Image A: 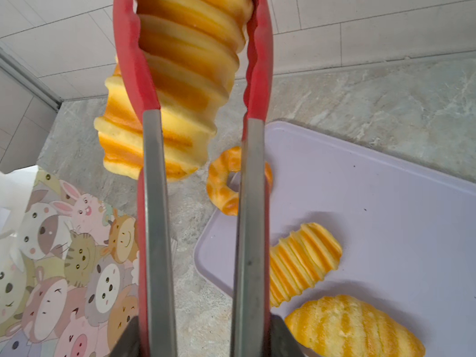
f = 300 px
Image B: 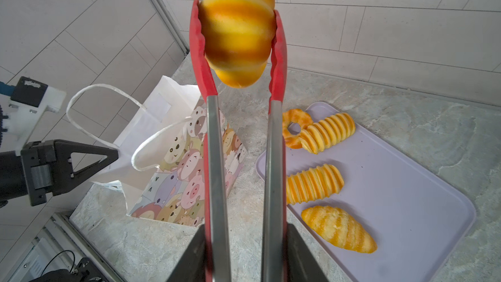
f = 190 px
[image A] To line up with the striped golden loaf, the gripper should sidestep right.
